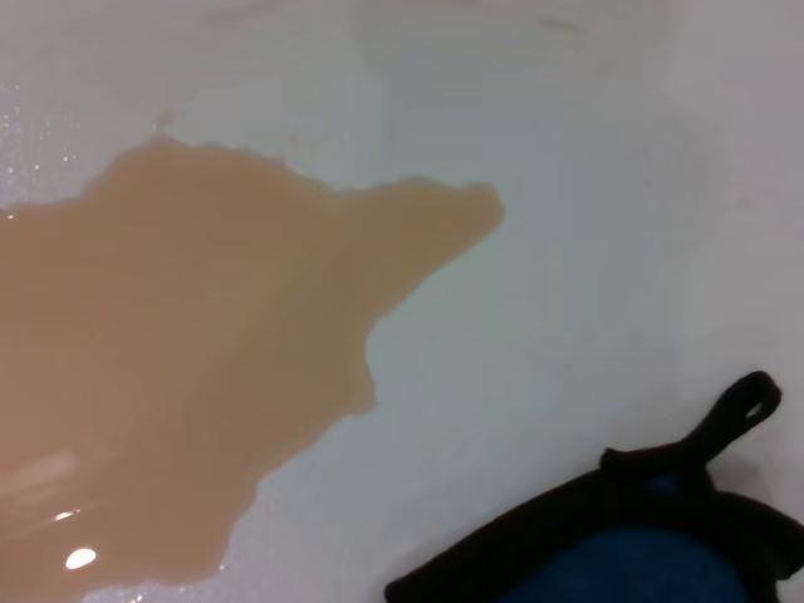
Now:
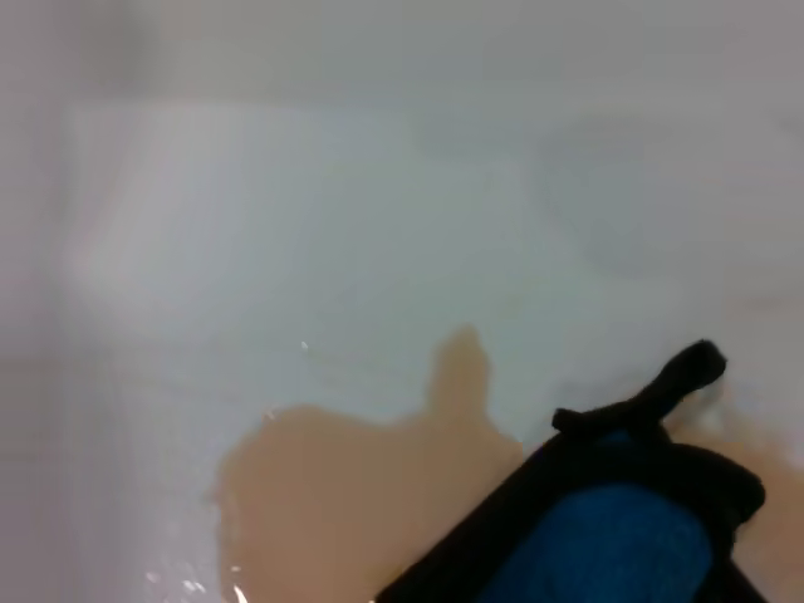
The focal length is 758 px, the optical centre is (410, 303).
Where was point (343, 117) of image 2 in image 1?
out of view
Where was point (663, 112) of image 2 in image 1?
out of view
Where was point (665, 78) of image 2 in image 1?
out of view
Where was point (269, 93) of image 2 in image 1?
out of view
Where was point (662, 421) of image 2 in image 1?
moved
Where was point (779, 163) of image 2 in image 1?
out of view
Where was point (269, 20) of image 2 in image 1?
out of view
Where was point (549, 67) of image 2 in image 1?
out of view
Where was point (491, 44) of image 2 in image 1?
out of view
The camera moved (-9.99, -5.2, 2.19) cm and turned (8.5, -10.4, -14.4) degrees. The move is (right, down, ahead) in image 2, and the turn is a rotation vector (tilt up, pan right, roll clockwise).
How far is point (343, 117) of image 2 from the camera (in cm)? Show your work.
Same point in image 1: out of view, so can't triangulate
Depth ~ 27.2 cm
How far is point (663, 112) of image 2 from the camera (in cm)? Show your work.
Same point in image 1: out of view, so can't triangulate
Depth ~ 26.0 cm
